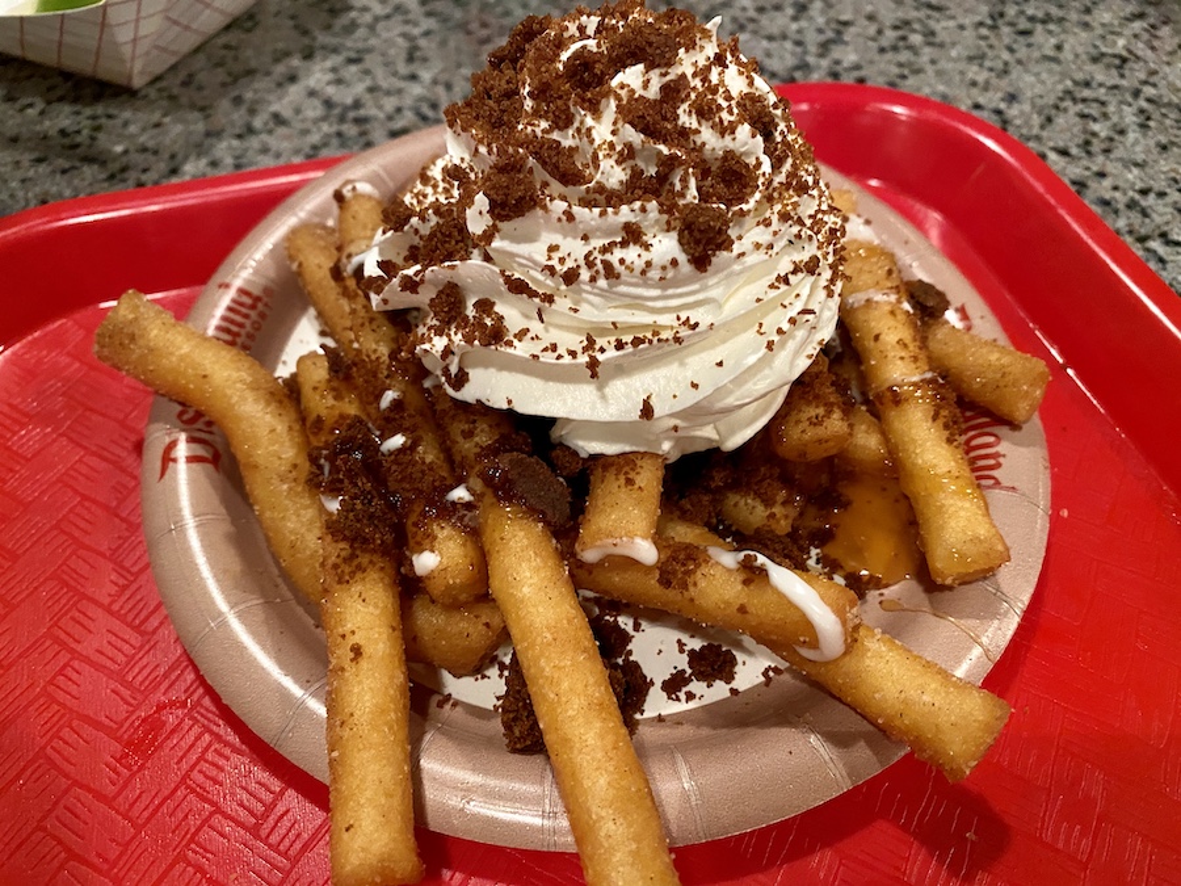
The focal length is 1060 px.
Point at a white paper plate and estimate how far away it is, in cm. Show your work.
Location: (465, 740)
Endpoints: (143, 504), (983, 675)
Span in pixels = sqrt((983 - 143)^2 + (675 - 504)^2) = 857 px
Actual span ≈ 21.9 cm
Depth = focal length * actual span / span in pixels = 1060 * 21.9 / 857 = 27.1 cm
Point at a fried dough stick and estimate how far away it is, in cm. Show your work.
Location: (850, 679)
Endpoints: (579, 565), (992, 738)
Span in pixels = sqrt((992 - 579)^2 + (738 - 565)^2) = 448 px
Actual span ≈ 10.1 cm
Depth = focal length * actual span / span in pixels = 1060 * 10.1 / 448 = 23.9 cm
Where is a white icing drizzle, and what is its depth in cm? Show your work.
Location: (797, 599)
Endpoints: (710, 546), (844, 649)
Span in pixels = sqrt((844 - 710)^2 + (649 - 546)^2) = 169 px
Actual span ≈ 3.7 cm
Depth = focal length * actual span / span in pixels = 1060 * 3.7 / 169 = 23.2 cm
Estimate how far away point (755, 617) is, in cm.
24.2
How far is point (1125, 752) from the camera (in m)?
0.281
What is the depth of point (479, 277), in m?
0.257
